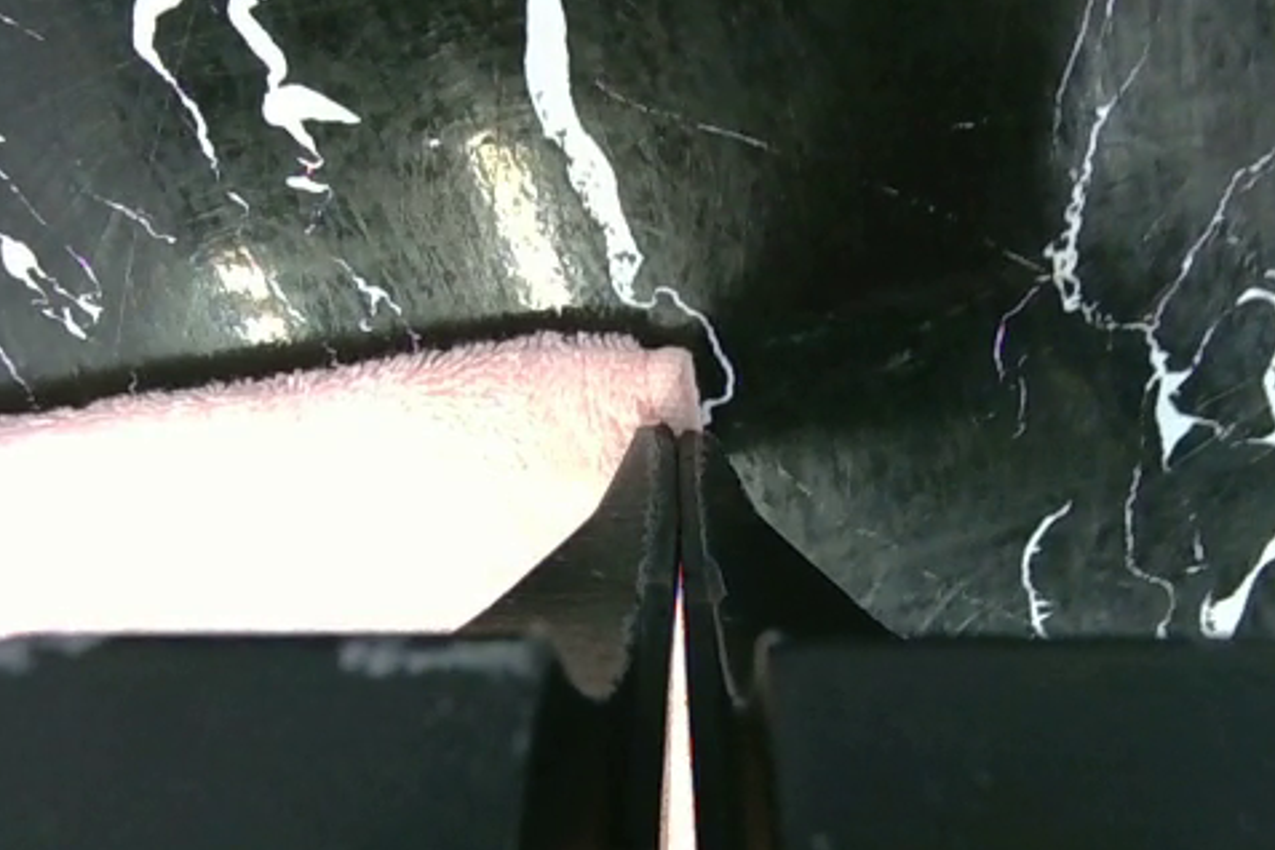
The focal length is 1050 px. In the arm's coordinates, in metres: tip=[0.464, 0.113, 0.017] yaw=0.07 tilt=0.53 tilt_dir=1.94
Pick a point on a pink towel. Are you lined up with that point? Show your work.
Pink towel: at (354, 498)
Going straight down, the gripper lands at: (684, 438)
Gap right in the image ≈ -0.051 m
Gap up in the image ≈ -0.011 m
Image right, in the arm's axes = (cos(yaw), sin(yaw)) = (cos(0.07), sin(0.07)) = (0.998, 0.070)
Image up, in the arm's axes = (-sin(yaw), cos(yaw)) = (-0.070, 0.998)
Move = gap right × image right + gap up × image up = -0.051 × (0.998, 0.070) + (-0.011) × (-0.070, 0.998) = (-0.050, -0.015) m
New position = tip + move = (0.464, 0.113) + (-0.050, -0.015) = (0.414, 0.098) m
Length of the move = √((-0.050)² + (-0.015)²) = 0.052 m
Lined up (within 0.02 m)? 0.052 ≥ 0.02, so no
